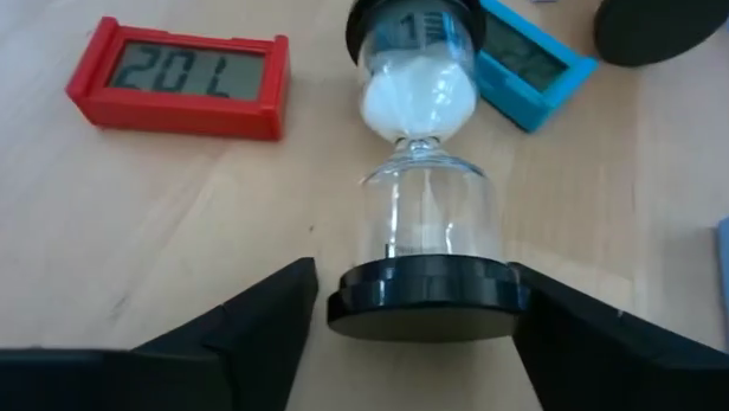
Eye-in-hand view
1. Need depth of the red clock seen at column 178, row 75 from the camera. Answer in mm. A rough figure will do. Digits only.
126
2. Estimate depth: the blue clock seen at column 527, row 70. Answer in mm. A rough figure will do. Digits only.
142
3. From where this photo was taken, how far away is the spot at column 329, row 160 in mm? A rough figure will do. Digits only.
130
